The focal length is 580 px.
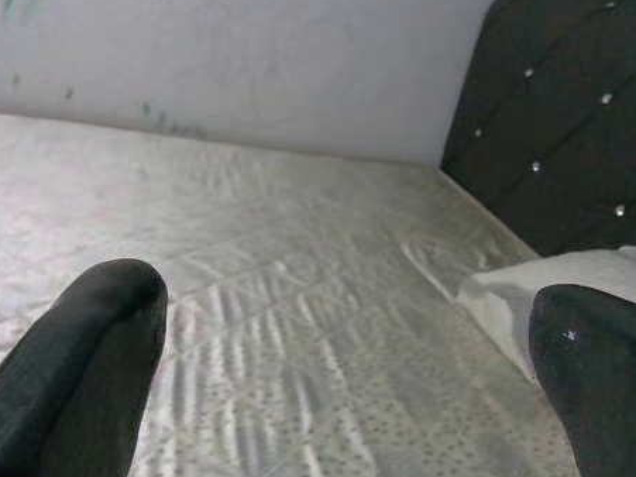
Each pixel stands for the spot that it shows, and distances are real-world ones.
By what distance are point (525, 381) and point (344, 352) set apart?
0.872ft

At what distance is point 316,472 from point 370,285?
1.415 feet

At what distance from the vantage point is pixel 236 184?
1.266m

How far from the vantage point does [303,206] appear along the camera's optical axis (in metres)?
1.225

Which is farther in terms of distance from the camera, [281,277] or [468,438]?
[281,277]

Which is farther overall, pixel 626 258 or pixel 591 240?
pixel 591 240

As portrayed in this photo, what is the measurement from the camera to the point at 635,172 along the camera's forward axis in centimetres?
102.4

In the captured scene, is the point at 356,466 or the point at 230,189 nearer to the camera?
the point at 356,466

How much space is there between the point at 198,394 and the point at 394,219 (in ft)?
2.381

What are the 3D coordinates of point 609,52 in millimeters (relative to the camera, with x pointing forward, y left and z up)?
(1107, -556, 352)

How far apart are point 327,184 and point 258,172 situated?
0.548ft

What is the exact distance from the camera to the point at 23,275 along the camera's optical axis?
78.5 centimetres

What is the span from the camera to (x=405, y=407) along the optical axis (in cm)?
70.1

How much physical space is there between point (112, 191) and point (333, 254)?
44.0 cm

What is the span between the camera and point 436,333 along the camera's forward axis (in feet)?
2.876

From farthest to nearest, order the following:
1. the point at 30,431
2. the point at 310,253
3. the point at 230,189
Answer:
the point at 230,189 > the point at 310,253 > the point at 30,431

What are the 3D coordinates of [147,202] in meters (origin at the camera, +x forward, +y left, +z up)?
(1.077, 0.320, 0.067)

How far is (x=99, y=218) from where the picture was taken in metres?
0.985

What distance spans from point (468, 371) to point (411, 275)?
0.263 m

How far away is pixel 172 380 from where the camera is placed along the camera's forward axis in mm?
654

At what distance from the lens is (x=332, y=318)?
2.794 feet

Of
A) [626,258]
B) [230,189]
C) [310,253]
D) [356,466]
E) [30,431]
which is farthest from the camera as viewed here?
[230,189]

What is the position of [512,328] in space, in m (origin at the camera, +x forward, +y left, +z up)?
(0.847, -0.289, -0.133)
